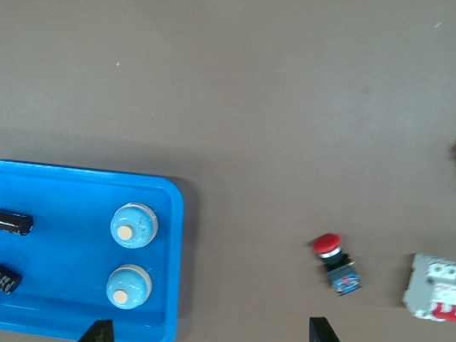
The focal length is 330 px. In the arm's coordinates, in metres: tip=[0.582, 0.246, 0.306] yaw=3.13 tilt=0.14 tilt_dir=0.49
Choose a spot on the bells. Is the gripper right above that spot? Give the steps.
Bells: pixel (129, 285)
Going straight down, the gripper lands at: (250, 206)
Offset right in the image ≈ -0.169 m
Offset up in the image ≈ -0.109 m
Image right, in the arm's axes = (cos(yaw), sin(yaw)) = (cos(3.13), sin(3.13)) = (-1.000, 0.012)
Image up, in the arm's axes = (-sin(yaw), cos(yaw)) = (-0.012, -1.000)
Move = offset right × image right + offset up × image up = -0.169 × (-1.000, 0.012) + (-0.109) × (-0.012, -1.000) = (0.170, 0.107) m
New position = tip + move = (0.582, 0.246) + (0.170, 0.107) = (0.752, 0.353) m
Length of the move = √(0.170² + 0.107²) = 0.201 m
Lined up (within 0.02 m)? 0.201 ≥ 0.02, so no
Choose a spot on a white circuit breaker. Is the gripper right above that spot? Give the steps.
White circuit breaker: pixel (435, 288)
Going straight down, the gripper lands at: (250, 206)
Offset right in the image ≈ 0.229 m
Offset up in the image ≈ -0.087 m
Image right, in the arm's axes = (cos(yaw), sin(yaw)) = (cos(3.13), sin(3.13)) = (-1.000, 0.012)
Image up, in the arm's axes = (-sin(yaw), cos(yaw)) = (-0.012, -1.000)
Move = offset right × image right + offset up × image up = 0.229 × (-1.000, 0.012) + (-0.087) × (-0.012, -1.000) = (-0.228, 0.090) m
New position = tip + move = (0.582, 0.246) + (-0.228, 0.090) = (0.354, 0.336) m
Length of the move = √((-0.228)² + 0.090²) = 0.245 m
Lined up (within 0.02 m)? 0.245 ≥ 0.02, so no
